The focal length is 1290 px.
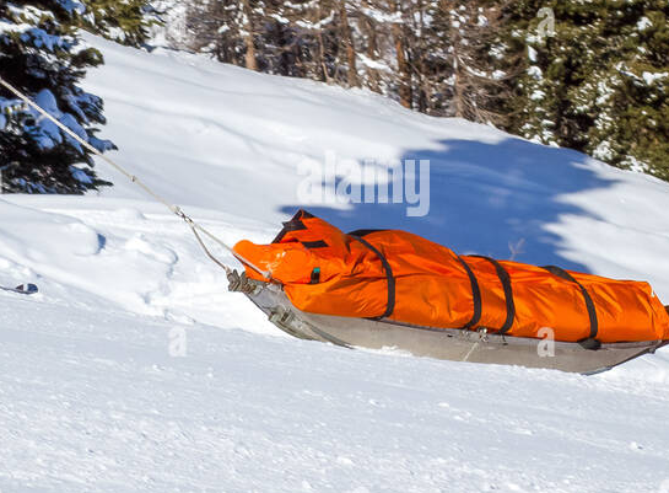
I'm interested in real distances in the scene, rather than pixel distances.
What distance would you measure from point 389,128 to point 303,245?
50.5 feet

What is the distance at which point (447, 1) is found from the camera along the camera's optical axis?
99.6ft

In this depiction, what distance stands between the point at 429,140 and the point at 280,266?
1491cm

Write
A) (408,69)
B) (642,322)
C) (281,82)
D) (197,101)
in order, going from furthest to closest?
1. (408,69)
2. (281,82)
3. (197,101)
4. (642,322)

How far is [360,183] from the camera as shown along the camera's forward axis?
18.3m

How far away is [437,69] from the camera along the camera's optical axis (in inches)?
1295

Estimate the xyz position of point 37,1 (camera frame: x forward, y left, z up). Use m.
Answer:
(16.01, 3.67, 3.02)

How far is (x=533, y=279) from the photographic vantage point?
22.0ft

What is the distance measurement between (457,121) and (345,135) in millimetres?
4324

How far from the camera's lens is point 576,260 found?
627 inches

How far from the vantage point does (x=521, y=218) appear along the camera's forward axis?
17492 mm

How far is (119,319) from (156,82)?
17.2m

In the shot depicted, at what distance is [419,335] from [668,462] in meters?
1.91

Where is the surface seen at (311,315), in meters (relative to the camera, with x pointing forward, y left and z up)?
(6.15, 0.11, -0.33)

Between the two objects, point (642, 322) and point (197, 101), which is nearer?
point (642, 322)

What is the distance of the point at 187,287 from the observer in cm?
740

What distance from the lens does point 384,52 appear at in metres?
35.2

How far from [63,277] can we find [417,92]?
1018 inches

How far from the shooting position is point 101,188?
1679 centimetres

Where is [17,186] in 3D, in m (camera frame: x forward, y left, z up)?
(15.36, 3.75, 0.71)

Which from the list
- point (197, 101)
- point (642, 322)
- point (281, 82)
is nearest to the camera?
point (642, 322)
